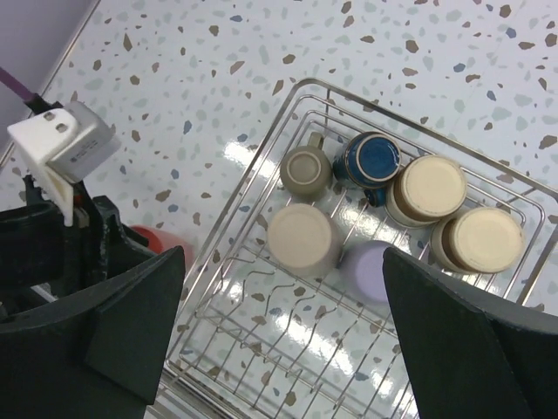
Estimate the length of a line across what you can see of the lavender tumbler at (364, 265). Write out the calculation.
Physical size: about 5.9 cm
Endpoints: (362, 302), (366, 242)
Size in pixels = sqrt((366 - 362)^2 + (302 - 242)^2) = 60 px
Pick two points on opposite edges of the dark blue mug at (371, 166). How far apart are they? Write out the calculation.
Physical size: about 6.0 cm
Endpoints: (348, 143), (387, 182)
Size in pixels = sqrt((387 - 348)^2 + (182 - 143)^2) = 55 px
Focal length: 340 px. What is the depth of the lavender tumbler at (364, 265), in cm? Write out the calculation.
Depth = focal length * physical size / size in pixels = 340 * 5.9 / 60 = 33.4 cm
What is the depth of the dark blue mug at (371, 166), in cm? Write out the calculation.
Depth = focal length * physical size / size in pixels = 340 * 6.0 / 55 = 37.1 cm
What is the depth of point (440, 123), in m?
0.460
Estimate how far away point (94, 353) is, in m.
0.081
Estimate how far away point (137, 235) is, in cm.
34.2
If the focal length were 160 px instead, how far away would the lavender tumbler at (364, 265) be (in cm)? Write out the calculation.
Depth = focal length * physical size / size in pixels = 160 * 5.9 / 60 = 15.7 cm
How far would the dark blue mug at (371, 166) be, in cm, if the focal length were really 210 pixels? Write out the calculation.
Depth = focal length * physical size / size in pixels = 210 * 6.0 / 55 = 22.9 cm
